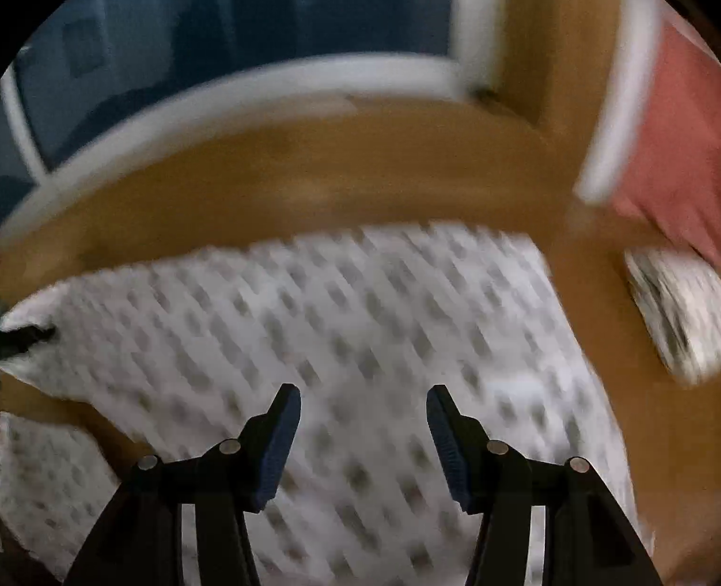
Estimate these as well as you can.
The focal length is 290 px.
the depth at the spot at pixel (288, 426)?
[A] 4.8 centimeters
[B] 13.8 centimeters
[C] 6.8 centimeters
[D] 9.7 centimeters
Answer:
[D]
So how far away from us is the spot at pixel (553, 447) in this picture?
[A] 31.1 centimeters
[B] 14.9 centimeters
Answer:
[B]
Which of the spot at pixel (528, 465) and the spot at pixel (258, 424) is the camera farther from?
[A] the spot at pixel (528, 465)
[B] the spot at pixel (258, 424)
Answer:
[B]
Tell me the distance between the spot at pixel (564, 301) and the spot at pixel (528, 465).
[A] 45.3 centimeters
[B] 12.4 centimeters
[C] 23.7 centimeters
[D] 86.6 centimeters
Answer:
[C]
